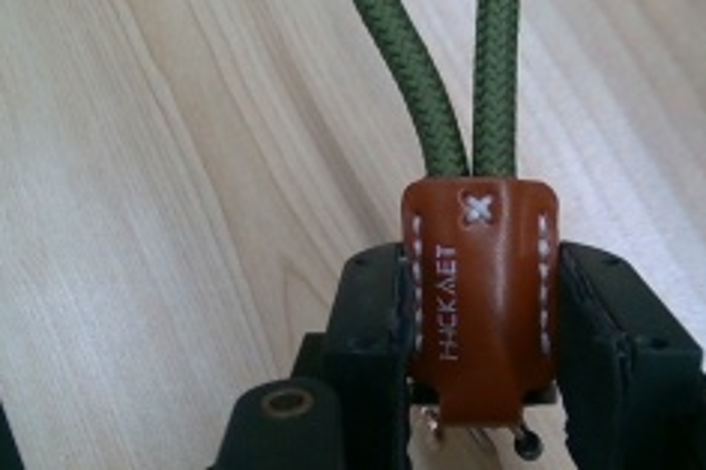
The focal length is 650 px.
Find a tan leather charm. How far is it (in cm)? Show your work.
Position in the image: (477, 223)
Endpoints: (480, 178), (480, 423)
Size in the image = 423 - 178 = 245 px
Real size: about 3.2 cm
Depth = focal length * real size / size in the image = 650 * 3.2 / 245 = 8.5 cm
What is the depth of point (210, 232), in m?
0.20
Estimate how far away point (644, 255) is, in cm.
18.5
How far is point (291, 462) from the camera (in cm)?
6.1
